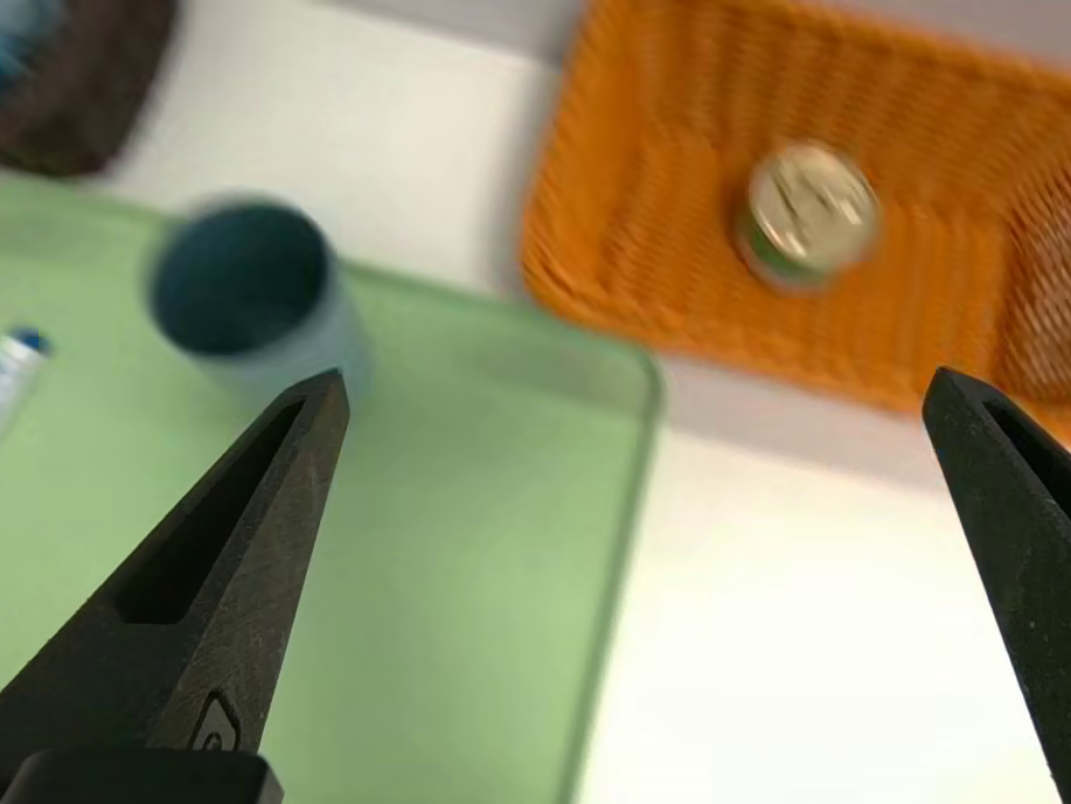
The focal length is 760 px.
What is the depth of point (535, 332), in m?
0.405
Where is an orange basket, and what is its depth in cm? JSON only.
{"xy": [1010, 288], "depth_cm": 42.3}
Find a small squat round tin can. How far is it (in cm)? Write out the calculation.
Location: (808, 223)
Opposite edges: (747, 263), (859, 172)
Apparent span = sqrt((859 - 747)**2 + (263 - 172)**2) = 144 px
Real span ~ 7.3 cm
Distance from the camera = focal length * real span / apparent span = 760 * 7.3 / 144 = 38.5 cm
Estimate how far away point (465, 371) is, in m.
0.396
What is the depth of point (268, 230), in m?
0.308
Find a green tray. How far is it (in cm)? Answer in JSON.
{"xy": [450, 635], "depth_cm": 35.7}
